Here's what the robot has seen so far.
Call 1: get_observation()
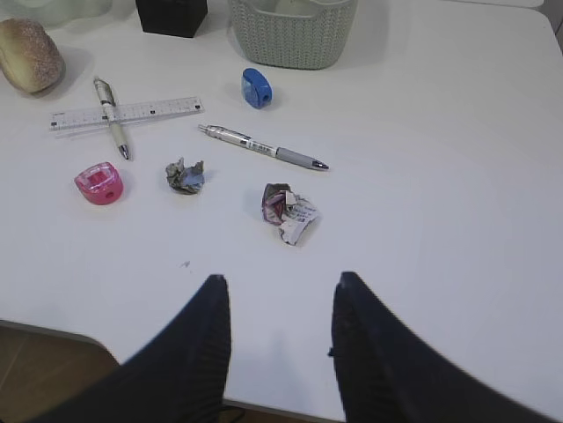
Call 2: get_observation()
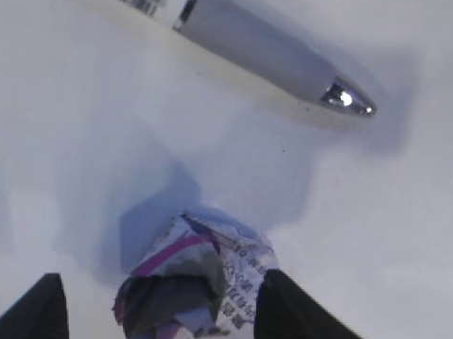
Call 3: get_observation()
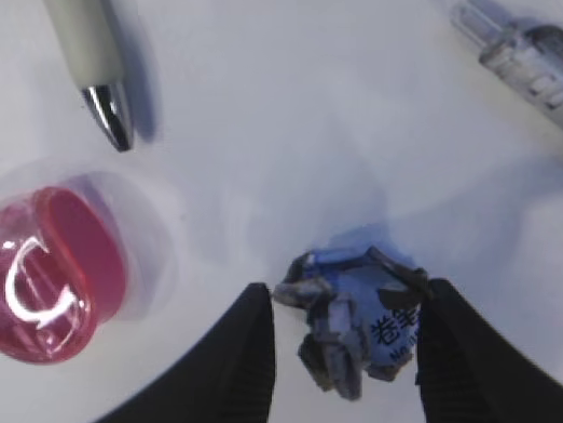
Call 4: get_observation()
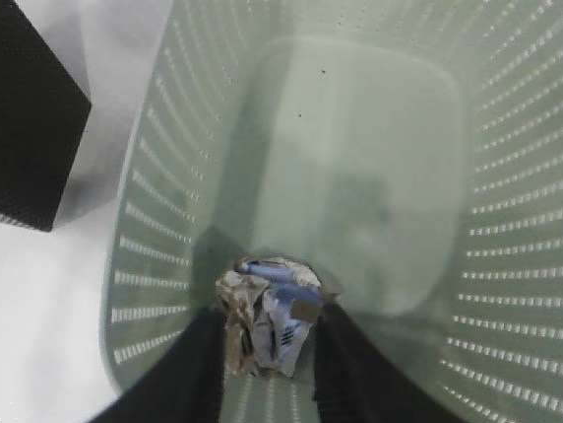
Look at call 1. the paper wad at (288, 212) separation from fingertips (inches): 10.7
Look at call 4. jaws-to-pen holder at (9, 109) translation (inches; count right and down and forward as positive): [-3.7, -1.4, 3.3]
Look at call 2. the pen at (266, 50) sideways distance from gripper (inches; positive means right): 1.0
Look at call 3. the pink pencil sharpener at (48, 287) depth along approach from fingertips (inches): 0.3
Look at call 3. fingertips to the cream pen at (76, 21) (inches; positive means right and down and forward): [-2.2, -2.3, 0.8]
